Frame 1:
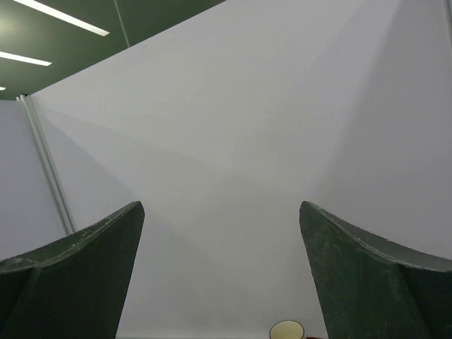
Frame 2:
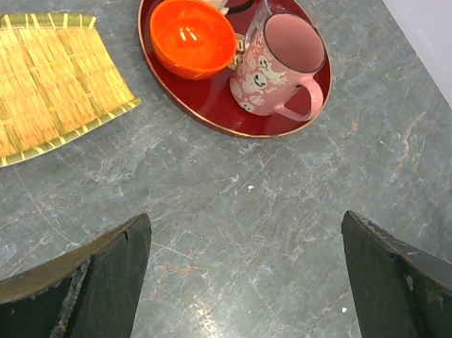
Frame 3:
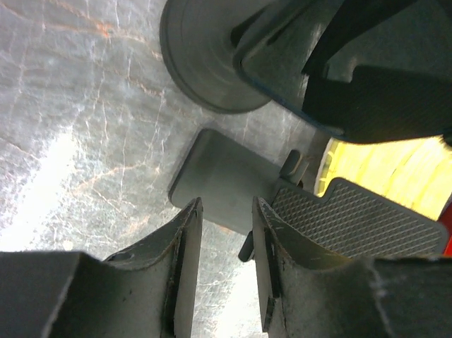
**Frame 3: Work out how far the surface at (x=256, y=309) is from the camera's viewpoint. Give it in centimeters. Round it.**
28cm

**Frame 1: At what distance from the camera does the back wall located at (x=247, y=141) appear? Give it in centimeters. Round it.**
74cm

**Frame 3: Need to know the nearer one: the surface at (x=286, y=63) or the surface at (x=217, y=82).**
The surface at (x=286, y=63)

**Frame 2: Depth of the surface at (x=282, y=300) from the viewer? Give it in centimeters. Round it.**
45cm

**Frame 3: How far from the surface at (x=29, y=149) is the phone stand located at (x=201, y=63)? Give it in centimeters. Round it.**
13cm

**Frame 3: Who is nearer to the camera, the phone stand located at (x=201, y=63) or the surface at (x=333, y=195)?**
The surface at (x=333, y=195)

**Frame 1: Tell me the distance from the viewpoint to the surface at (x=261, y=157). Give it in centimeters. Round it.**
73cm

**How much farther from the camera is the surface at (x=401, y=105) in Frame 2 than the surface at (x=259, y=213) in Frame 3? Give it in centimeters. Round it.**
54cm

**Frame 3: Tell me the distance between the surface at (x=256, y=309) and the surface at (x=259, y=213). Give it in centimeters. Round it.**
20cm

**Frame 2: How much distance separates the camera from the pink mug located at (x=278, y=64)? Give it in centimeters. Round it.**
42cm

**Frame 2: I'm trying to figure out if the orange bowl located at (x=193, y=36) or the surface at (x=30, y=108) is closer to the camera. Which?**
The surface at (x=30, y=108)

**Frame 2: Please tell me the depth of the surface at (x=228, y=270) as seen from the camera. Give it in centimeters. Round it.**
44cm

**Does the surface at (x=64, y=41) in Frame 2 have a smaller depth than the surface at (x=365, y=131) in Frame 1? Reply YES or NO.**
YES

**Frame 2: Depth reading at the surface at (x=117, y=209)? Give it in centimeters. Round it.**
42cm

